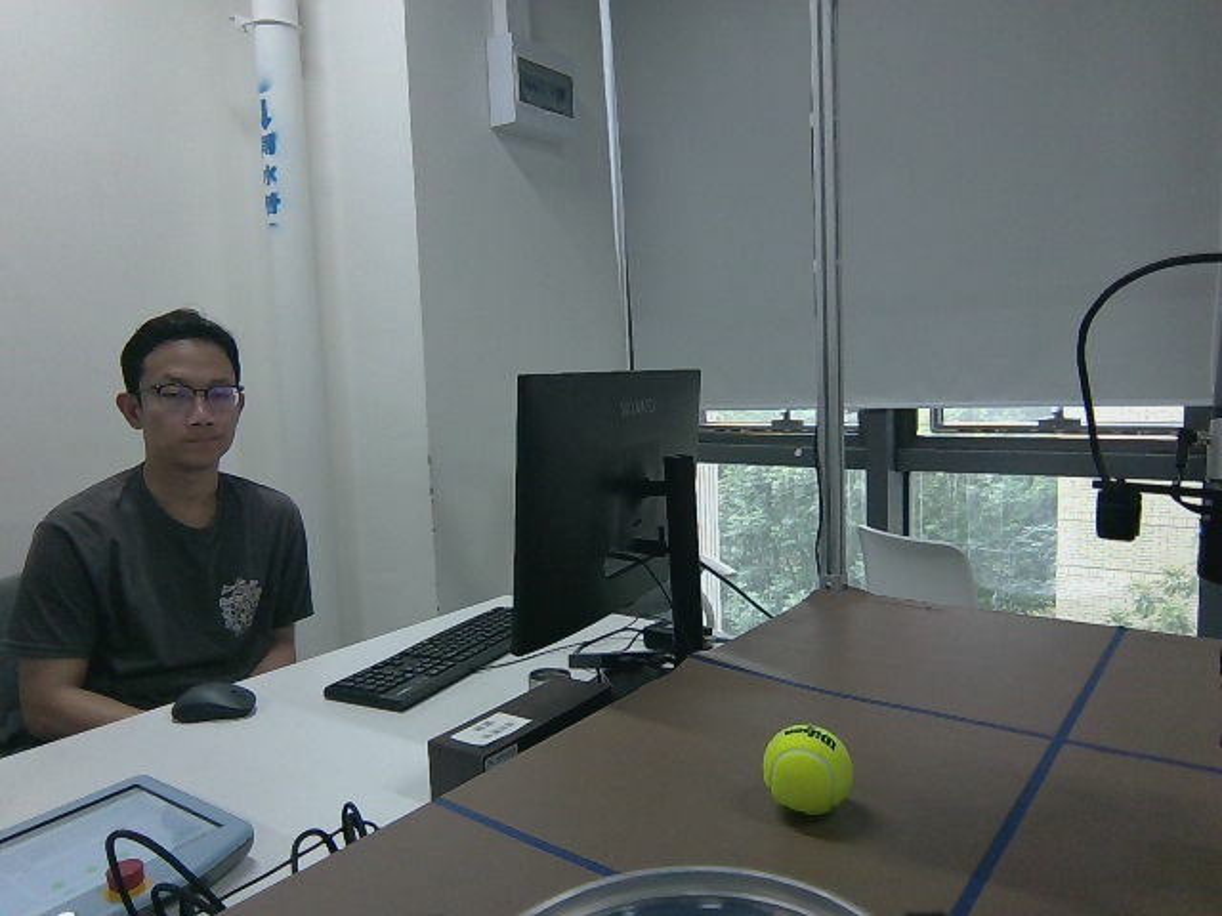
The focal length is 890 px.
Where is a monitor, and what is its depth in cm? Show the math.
Position in the image: (604, 520)
Edges: (607, 373), (607, 613)
Span in the image = 613 - 373 = 240 px
Actual span ~ 31.3 cm
Distance = focal length * actual span / span in the image = 890 * 31.3 / 240 = 116.1 cm
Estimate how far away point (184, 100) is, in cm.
217.5
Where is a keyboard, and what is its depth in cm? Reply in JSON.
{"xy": [405, 678], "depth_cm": 124.7}
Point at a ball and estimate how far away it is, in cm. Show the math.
Position in the image: (808, 764)
Edges: (808, 724), (808, 813)
Span in the image = 813 - 724 = 89 px
Actual span ~ 6.5 cm
Distance = focal length * actual span / span in the image = 890 * 6.5 / 89 = 65.0 cm
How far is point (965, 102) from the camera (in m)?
2.272
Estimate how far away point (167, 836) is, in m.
0.822
